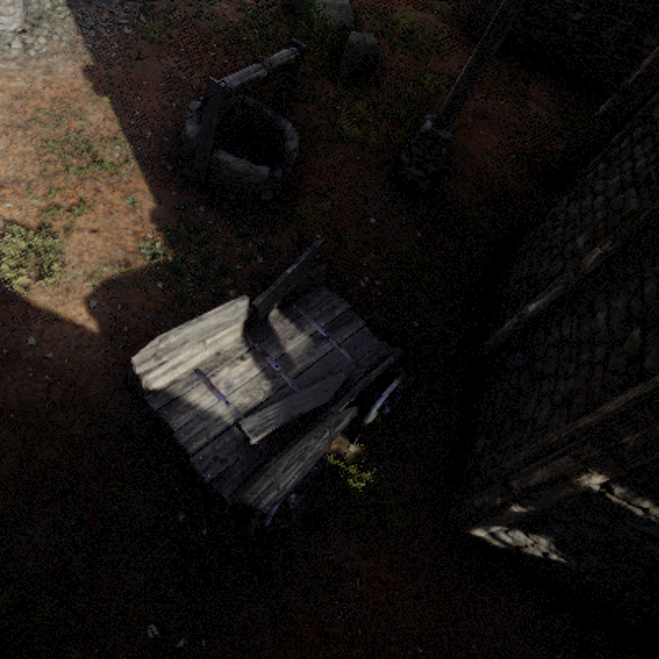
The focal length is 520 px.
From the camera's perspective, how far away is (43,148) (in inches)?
306

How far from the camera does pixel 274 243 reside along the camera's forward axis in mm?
8403

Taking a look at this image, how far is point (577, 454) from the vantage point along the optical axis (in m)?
5.19

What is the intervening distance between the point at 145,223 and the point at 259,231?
1.84 metres

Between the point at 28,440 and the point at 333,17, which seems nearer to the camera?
the point at 28,440

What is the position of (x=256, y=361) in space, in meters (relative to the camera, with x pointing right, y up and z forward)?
(-0.90, -0.36, 6.33)

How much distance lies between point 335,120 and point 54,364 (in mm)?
7253

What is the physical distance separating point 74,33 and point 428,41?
28.0ft

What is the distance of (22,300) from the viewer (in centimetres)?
648

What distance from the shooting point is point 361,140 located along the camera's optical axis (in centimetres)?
1023

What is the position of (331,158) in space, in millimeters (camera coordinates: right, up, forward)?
(21, 3318, 9887)

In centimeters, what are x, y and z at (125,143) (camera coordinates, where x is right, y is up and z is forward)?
(-349, 319, 837)

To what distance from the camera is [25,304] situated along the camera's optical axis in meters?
6.47

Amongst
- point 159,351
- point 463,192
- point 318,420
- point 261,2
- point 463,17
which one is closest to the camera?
point 159,351

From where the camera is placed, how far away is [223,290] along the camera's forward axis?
25.0 feet

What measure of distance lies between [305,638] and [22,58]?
10171 millimetres

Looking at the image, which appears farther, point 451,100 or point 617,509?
point 451,100

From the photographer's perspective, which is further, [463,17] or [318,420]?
[463,17]

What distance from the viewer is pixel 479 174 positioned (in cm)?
1084

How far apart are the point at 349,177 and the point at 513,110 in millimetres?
5215

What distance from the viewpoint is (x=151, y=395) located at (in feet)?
18.4

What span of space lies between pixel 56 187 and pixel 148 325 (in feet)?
9.21

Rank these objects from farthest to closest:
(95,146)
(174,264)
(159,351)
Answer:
1. (95,146)
2. (174,264)
3. (159,351)
